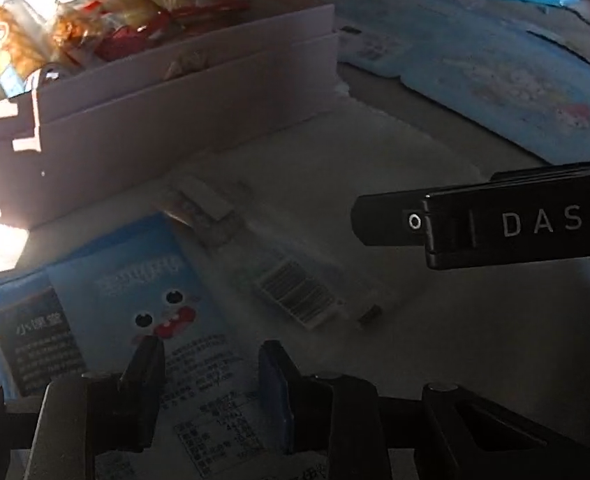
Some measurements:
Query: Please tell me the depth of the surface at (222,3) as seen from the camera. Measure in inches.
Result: Close to 11.8 inches.
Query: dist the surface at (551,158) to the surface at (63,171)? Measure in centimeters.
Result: Roughly 40.2 centimeters in a straight line.
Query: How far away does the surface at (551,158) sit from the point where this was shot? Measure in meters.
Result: That's 0.429 meters.
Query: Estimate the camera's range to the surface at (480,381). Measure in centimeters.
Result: Roughly 18.8 centimeters from the viewpoint.
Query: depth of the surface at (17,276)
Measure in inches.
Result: Roughly 7.8 inches.
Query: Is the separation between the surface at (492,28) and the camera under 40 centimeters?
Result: No.
